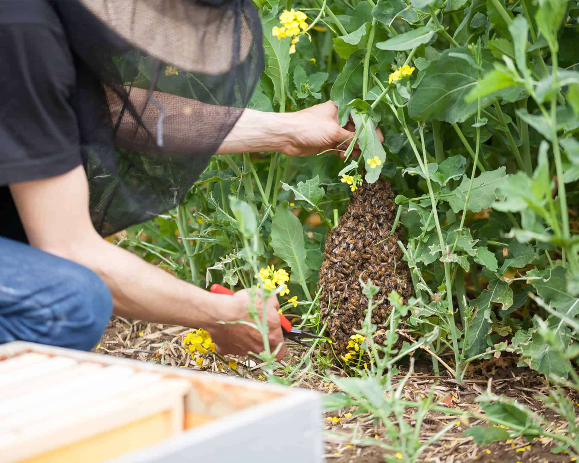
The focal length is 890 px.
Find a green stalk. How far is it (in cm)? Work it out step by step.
Location: (441, 243)
Edges: (402, 113), (460, 375)
Apparent size = √((460 − 402)² + (375 − 113)²) = 268 px
Physical size ≈ 40.8 cm
Distance = focal length × physical size / apparent size = 890 × 40.8 / 268 = 135.5 cm
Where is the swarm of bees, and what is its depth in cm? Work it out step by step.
Location: (363, 261)
Edges: (341, 353), (381, 179)
Apparent size = √((381 − 341)² + (353 − 179)²) = 179 px
Physical size ≈ 28.8 cm
Distance = focal length × physical size / apparent size = 890 × 28.8 / 179 = 143.2 cm
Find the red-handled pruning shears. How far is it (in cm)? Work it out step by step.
Location: (282, 320)
Edges: (212, 285), (322, 337)
Apparent size = √((322 − 212)² + (337 − 285)²) = 122 px
Physical size ≈ 19.3 cm
Distance = focal length × physical size / apparent size = 890 × 19.3 / 122 = 140.8 cm
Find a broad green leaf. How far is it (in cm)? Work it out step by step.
Location: (448, 88)
Edges: (412, 118), (489, 52)
Apparent size = √((489 − 412)² + (118 − 52)²) = 101 px
Physical size ≈ 14.8 cm
Distance = focal length × physical size / apparent size = 890 × 14.8 / 101 = 130.4 cm
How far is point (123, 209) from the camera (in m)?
1.410
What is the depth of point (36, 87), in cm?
115.0
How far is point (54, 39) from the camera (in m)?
1.159
